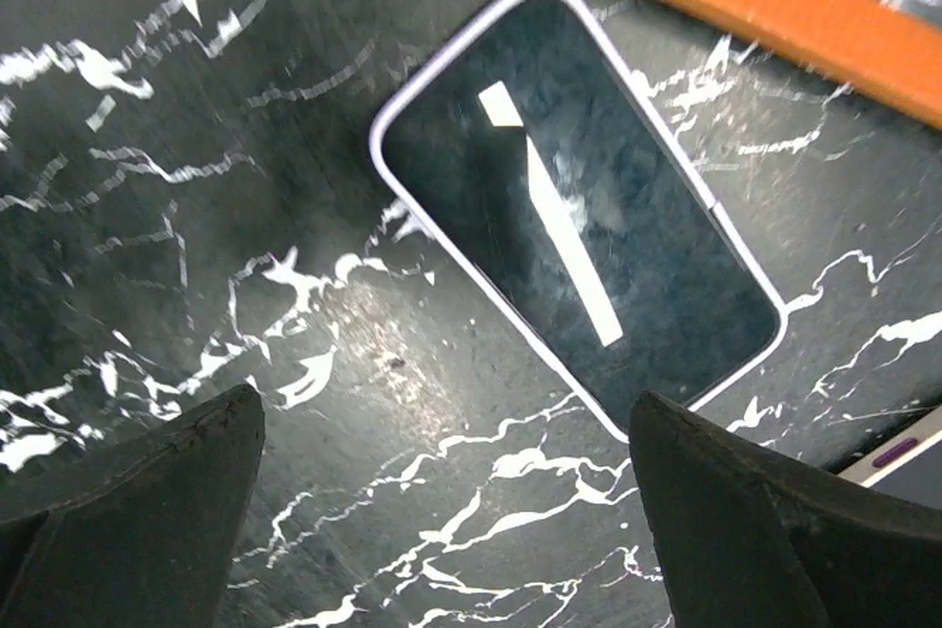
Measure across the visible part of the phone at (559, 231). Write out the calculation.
Real size ≈ 7.5 cm
Edge pixels: (483, 290), (676, 143)
Size in the image = √((676 - 483)² + (290 - 143)²) = 243 px
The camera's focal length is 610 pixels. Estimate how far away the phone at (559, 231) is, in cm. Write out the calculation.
Depth = focal length × real size / size in the image = 610 × 7.5 / 243 = 18.8 cm
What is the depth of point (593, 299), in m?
0.20
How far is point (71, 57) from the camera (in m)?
0.18
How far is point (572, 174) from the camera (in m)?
0.19
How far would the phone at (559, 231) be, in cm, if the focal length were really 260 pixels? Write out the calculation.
Depth = focal length × real size / size in the image = 260 × 7.5 / 243 = 8.0 cm
